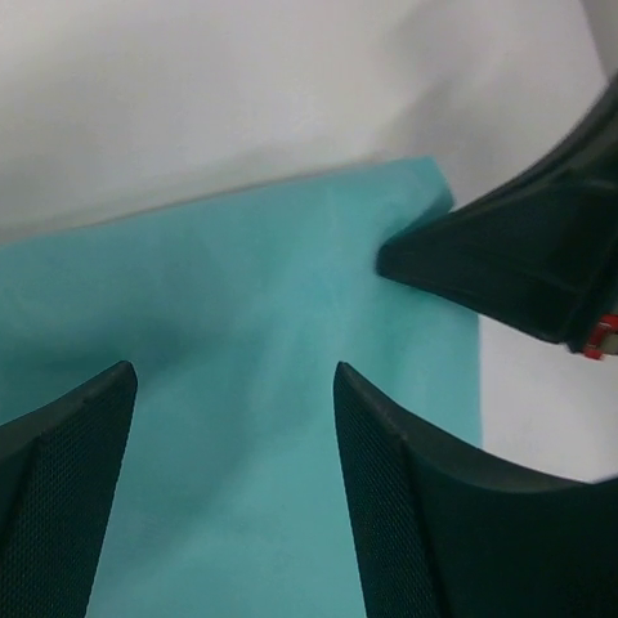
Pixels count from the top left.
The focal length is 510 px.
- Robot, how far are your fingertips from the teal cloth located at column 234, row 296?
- Roughly 4.6 cm.
